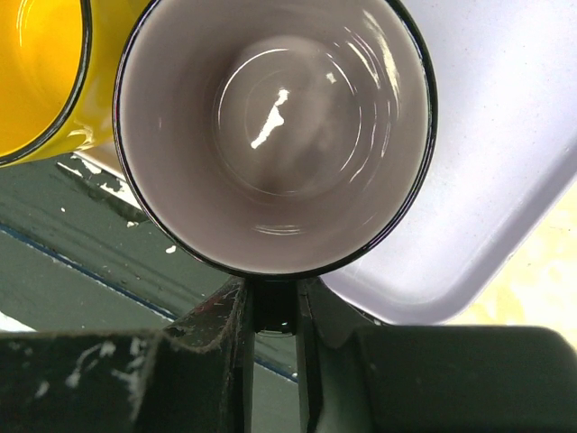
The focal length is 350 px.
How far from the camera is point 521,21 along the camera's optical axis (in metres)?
0.161

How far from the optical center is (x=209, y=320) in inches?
3.34

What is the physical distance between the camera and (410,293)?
20.1 centimetres

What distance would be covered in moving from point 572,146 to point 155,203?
0.196m

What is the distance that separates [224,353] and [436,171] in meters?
0.152

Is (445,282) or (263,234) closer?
(263,234)

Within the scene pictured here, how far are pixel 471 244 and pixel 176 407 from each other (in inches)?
7.20

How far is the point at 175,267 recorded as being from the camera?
0.201 metres

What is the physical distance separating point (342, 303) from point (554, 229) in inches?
6.29

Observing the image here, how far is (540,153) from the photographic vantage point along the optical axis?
0.176 meters

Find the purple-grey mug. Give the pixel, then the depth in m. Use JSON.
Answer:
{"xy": [270, 135], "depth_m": 0.139}

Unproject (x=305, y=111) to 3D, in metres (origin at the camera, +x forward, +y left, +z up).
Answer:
(0.137, -0.007, 0.042)

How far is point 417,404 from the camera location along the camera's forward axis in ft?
0.112

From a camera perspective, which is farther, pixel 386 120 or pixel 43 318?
pixel 43 318

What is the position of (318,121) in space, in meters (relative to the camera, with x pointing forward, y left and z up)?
(0.137, -0.012, 0.038)

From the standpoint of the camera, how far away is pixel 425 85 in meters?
0.095

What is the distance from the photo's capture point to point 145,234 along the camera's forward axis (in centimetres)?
19.6

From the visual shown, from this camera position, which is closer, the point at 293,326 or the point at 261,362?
the point at 293,326
